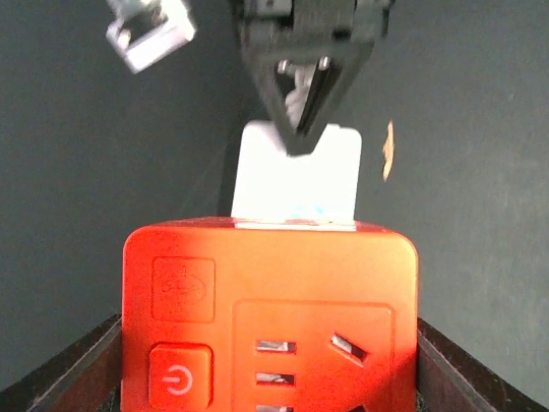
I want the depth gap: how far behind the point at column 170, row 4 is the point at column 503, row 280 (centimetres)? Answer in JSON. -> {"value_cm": 8.5}
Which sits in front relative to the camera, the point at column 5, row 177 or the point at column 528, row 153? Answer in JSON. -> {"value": "point at column 528, row 153"}
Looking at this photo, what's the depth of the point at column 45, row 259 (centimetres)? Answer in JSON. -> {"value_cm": 30.5}
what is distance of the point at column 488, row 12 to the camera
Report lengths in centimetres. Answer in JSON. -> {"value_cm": 28.3}
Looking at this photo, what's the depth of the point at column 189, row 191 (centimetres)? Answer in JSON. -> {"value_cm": 29.6}
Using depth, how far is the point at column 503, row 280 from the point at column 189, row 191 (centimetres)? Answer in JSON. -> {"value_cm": 22.3}
